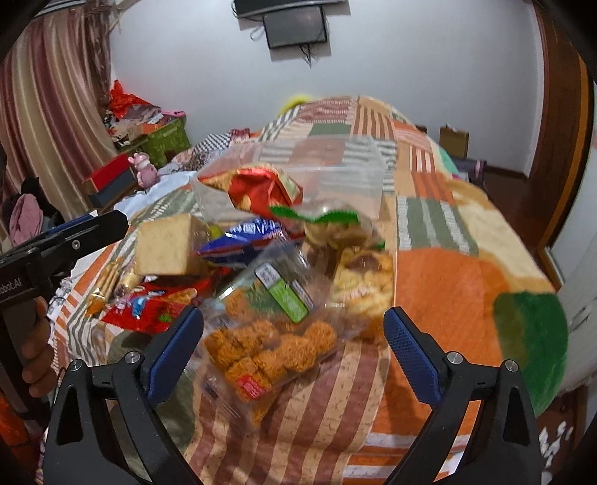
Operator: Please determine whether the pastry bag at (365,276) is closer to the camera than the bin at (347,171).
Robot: yes
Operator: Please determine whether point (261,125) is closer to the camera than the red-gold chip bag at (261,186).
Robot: no
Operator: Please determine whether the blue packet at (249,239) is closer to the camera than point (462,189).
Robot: yes
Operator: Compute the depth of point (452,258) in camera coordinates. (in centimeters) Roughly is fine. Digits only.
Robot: 20
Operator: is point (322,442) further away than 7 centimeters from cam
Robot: yes
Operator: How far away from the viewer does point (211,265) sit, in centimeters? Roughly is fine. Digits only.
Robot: 21
